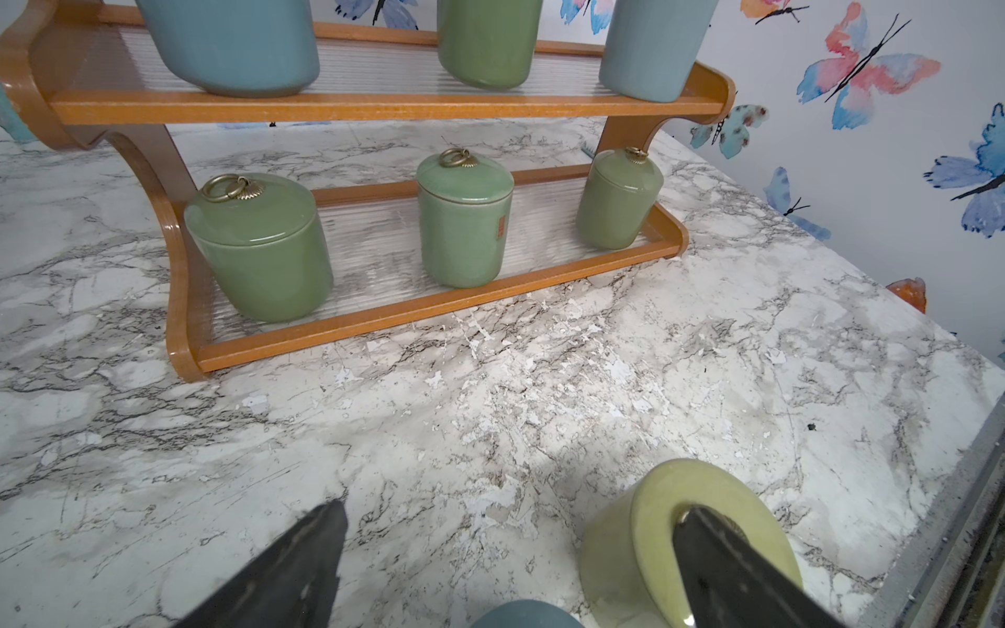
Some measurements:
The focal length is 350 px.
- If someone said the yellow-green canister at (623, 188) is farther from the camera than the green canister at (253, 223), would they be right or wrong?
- Right.
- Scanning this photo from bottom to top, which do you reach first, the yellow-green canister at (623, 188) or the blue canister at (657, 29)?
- The yellow-green canister.
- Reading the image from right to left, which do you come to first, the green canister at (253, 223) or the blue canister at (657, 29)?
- The blue canister.
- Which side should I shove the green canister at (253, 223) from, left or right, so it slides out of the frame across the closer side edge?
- Right.
